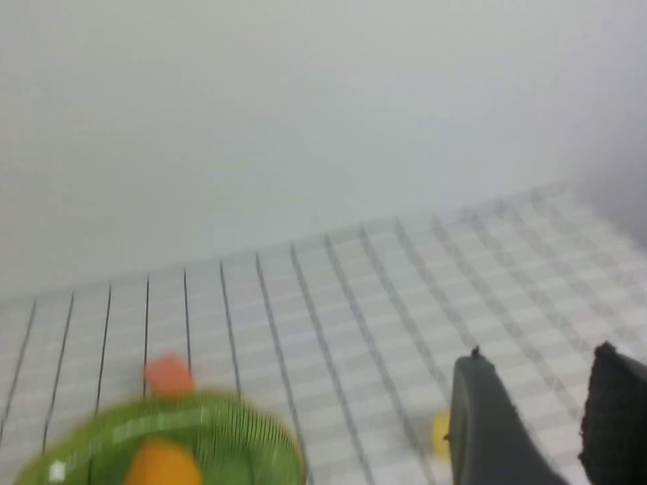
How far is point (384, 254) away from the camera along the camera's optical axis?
34.17 inches

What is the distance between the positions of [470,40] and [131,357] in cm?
57.5

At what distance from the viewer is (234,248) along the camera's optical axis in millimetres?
858

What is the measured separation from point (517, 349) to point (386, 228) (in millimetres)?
304

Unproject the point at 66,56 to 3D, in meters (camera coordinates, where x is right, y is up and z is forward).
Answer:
(-0.287, 0.207, 0.680)

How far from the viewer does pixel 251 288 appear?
2.782ft

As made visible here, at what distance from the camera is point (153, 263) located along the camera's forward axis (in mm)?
840

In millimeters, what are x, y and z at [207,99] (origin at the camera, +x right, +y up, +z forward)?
(-140, 173, 739)

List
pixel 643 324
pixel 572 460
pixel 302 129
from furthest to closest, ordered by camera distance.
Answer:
pixel 302 129, pixel 643 324, pixel 572 460

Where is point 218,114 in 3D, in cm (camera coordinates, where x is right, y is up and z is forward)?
(-13.0, 15.7, 75.3)

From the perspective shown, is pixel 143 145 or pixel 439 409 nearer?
pixel 439 409

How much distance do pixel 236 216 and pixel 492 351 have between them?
0.375 metres

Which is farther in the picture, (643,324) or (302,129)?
(302,129)

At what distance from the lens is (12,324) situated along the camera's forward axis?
82.1 cm

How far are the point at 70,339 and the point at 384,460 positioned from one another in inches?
17.72

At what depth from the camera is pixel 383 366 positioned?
674 mm

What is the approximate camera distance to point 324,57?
745mm

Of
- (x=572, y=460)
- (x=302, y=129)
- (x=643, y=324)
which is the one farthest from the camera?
(x=302, y=129)

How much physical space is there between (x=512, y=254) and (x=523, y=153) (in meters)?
0.157

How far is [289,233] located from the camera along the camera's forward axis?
863 millimetres

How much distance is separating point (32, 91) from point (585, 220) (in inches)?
28.46

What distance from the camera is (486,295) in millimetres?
751

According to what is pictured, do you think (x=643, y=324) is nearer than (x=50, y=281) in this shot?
Yes
